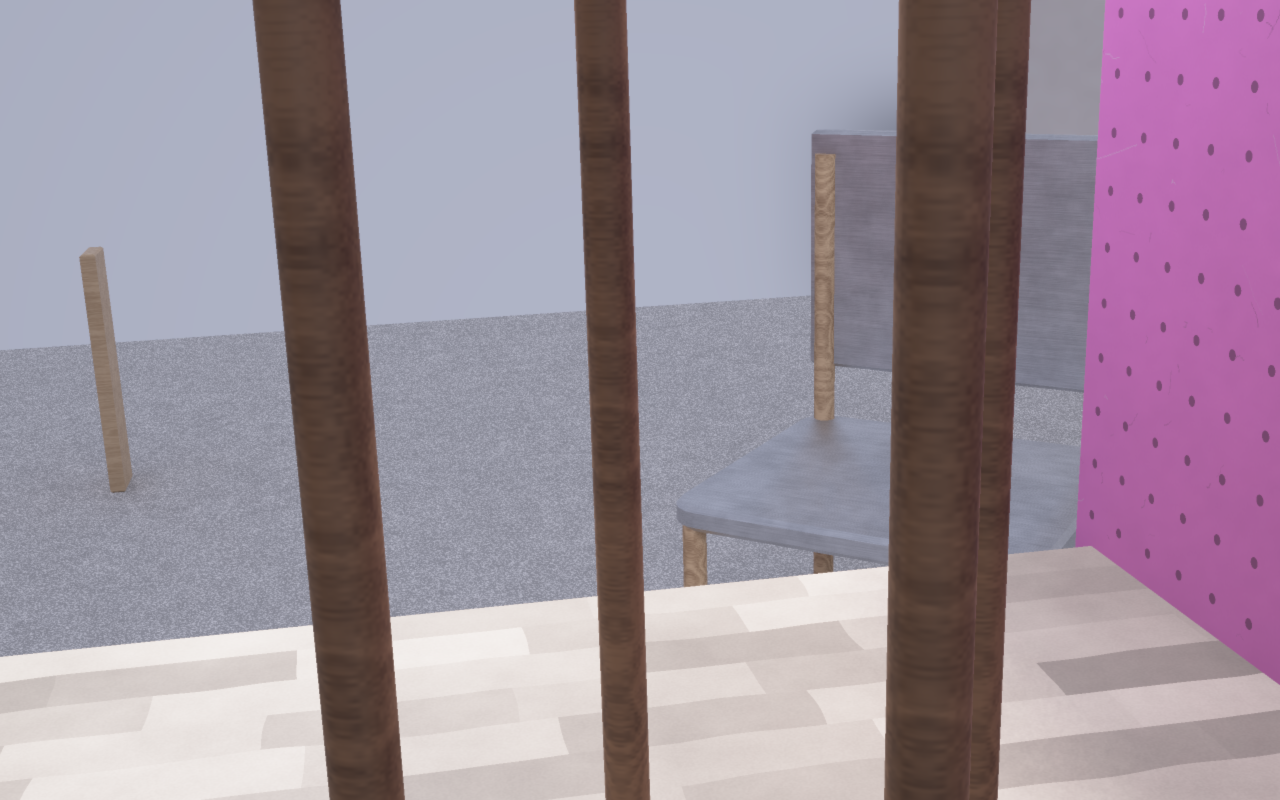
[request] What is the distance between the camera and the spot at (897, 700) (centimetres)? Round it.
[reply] 16
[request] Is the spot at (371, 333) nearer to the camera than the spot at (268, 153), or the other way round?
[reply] spot at (268, 153)
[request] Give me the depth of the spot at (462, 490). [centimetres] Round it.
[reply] 317
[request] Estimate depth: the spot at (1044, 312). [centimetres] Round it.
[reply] 182
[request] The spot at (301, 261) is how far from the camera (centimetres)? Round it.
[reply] 16
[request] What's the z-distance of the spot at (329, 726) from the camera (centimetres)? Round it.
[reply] 18
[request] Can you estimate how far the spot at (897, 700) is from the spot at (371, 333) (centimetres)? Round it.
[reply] 462
